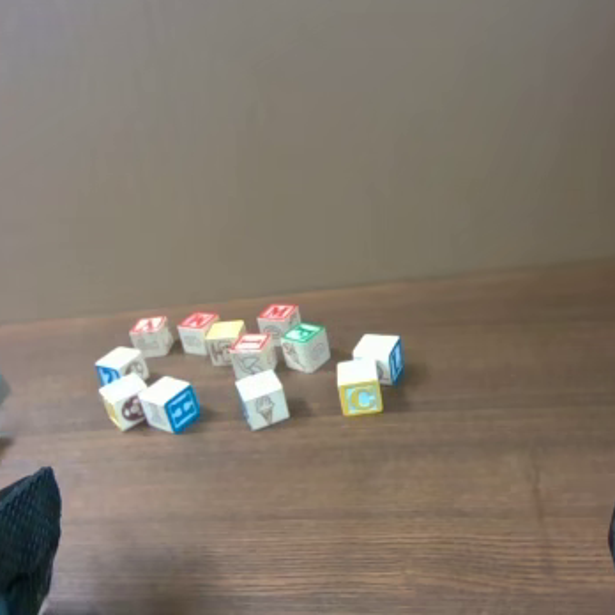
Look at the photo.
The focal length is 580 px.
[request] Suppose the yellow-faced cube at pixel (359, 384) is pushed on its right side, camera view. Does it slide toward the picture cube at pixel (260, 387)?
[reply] yes
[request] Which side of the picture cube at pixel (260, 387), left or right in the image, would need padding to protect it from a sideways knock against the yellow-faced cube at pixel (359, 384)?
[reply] right
